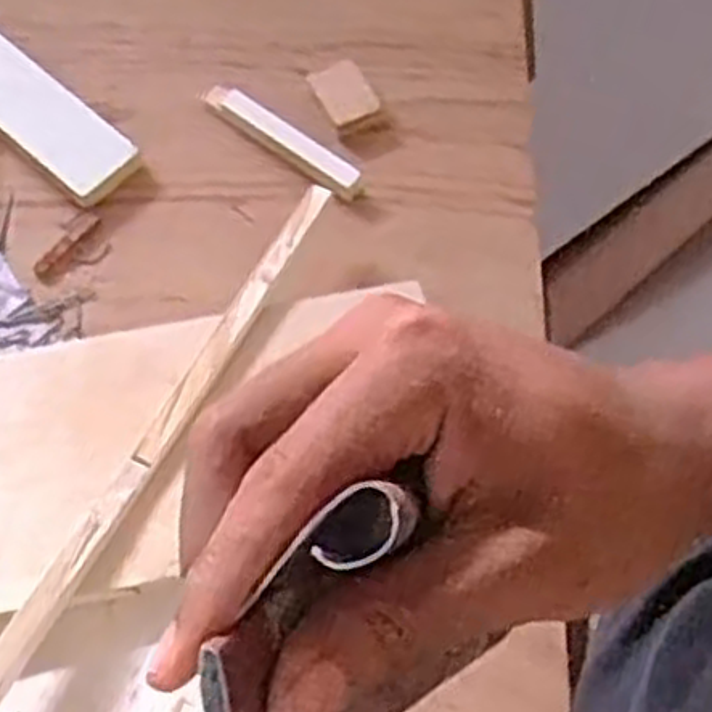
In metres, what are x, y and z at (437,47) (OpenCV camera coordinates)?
(0.064, -0.242, 0.886)

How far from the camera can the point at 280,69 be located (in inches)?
33.47

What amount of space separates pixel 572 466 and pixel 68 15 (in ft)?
2.437

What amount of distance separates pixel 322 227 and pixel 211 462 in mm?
546

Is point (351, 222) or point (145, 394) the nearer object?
point (145, 394)

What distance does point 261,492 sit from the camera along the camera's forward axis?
0.239m

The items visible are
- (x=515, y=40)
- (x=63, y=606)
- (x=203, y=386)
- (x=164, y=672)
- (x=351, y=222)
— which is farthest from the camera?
(x=515, y=40)

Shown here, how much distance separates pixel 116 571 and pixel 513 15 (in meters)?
0.529

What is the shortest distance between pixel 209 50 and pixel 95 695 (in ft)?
1.622

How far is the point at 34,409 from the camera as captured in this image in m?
0.704

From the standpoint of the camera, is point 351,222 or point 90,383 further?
point 351,222

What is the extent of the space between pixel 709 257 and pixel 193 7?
912 millimetres

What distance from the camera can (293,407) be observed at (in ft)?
0.871

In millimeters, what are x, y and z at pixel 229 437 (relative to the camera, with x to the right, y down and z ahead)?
(-30, 19, 260)

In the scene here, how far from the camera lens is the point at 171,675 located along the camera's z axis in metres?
0.231

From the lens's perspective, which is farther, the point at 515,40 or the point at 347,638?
the point at 515,40

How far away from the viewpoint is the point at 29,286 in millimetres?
782

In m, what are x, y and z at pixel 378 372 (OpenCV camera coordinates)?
(0.005, 0.004, 0.251)

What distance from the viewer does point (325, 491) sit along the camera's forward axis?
0.238 meters

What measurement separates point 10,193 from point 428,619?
651 mm

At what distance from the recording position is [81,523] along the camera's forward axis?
67.1 cm

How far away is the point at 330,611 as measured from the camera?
0.240 meters

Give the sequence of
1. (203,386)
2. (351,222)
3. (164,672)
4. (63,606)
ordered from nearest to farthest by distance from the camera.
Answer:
(164,672)
(63,606)
(203,386)
(351,222)
